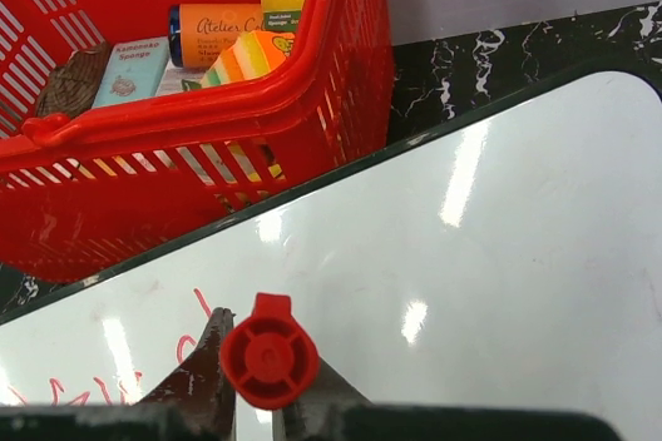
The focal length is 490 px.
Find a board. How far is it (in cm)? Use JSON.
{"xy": [462, 269], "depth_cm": 19.5}
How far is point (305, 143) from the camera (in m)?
0.241
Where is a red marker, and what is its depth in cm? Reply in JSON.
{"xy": [267, 352], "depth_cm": 8.0}
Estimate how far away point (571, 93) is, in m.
0.190
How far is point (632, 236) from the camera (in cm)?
18.0
